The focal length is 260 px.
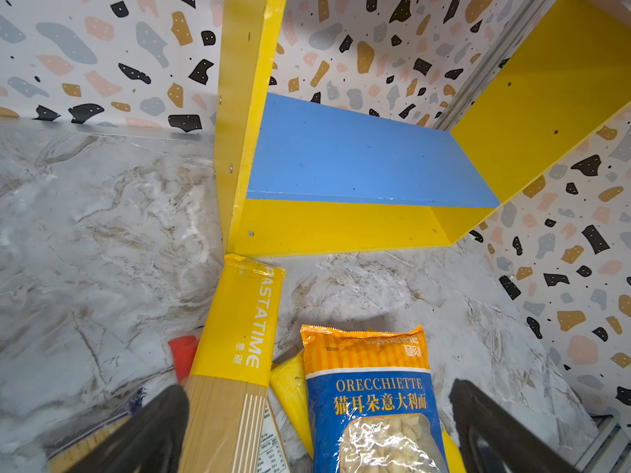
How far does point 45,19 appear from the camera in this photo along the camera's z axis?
370 mm

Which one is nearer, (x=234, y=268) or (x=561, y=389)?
(x=234, y=268)

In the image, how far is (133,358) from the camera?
0.993 feet

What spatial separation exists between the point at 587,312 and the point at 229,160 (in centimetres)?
74.6

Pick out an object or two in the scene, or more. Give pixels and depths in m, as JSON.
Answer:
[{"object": "orecchiette bag", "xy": [377, 401], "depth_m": 0.295}, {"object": "yellow spaghetti pack", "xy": [238, 327], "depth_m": 0.315}]

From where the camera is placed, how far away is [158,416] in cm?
7.8

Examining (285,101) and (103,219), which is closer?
(103,219)

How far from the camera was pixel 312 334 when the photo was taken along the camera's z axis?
1.110 ft

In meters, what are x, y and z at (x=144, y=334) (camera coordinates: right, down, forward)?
(-0.204, 0.110, 0.319)

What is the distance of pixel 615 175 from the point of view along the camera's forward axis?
503mm

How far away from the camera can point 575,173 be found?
55.0 centimetres

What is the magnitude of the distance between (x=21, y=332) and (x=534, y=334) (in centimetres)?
91.2

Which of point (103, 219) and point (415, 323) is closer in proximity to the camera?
point (103, 219)

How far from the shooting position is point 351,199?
1.211ft

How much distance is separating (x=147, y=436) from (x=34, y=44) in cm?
54.2

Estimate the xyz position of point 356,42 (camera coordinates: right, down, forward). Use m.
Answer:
(0.080, -0.349, 0.531)

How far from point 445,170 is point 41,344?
0.62m

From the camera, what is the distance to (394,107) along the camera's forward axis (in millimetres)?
689
